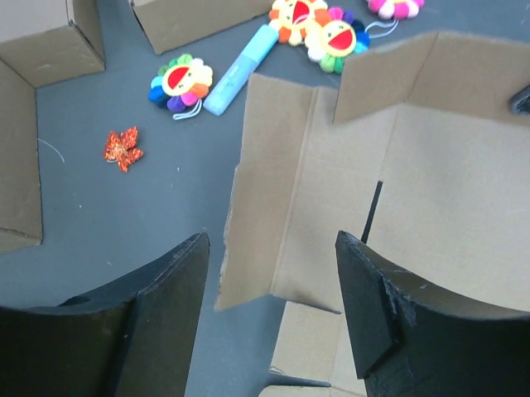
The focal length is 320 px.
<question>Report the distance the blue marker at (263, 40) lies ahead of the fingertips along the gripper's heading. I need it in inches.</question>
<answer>The blue marker at (263, 40) is 10.9in ahead.</answer>
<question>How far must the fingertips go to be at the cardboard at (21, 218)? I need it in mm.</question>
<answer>My estimate: 267mm.</answer>
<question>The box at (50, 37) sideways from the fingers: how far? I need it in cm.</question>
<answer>Should be 22.2cm to the left.</answer>
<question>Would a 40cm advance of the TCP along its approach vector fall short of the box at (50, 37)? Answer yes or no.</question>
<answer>No</answer>
